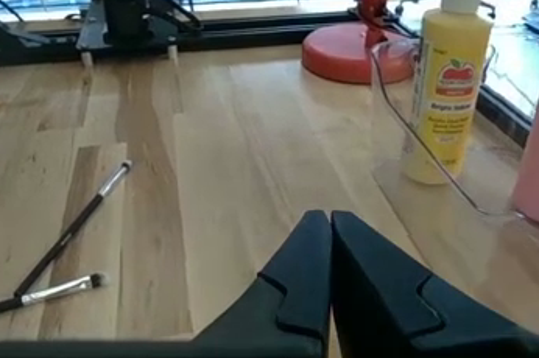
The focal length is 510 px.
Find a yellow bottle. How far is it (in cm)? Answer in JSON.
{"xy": [450, 80], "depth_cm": 36.9}
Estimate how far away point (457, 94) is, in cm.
37.4
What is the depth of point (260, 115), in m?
0.524
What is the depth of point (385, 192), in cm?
41.4
